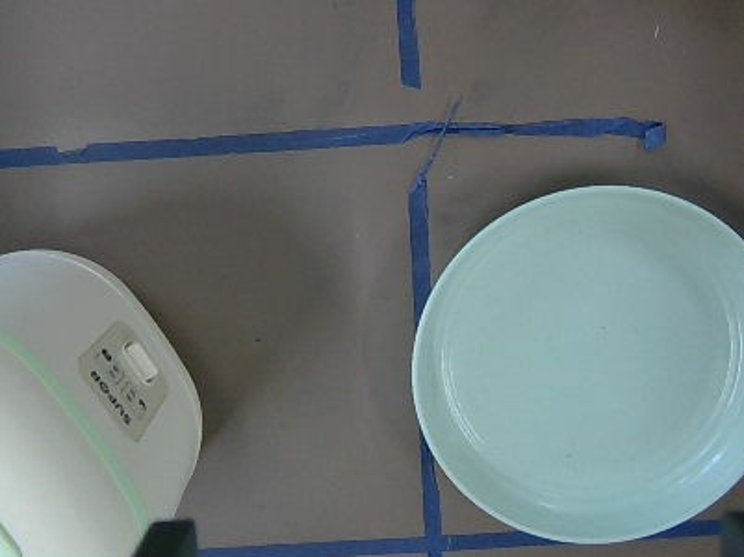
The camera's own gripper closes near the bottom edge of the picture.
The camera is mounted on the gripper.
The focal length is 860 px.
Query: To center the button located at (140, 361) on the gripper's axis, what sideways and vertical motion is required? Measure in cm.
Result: It's 12.9 cm left and 2.8 cm down in the gripper's frame.
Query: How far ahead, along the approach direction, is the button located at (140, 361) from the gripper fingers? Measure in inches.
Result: 9.4 in.
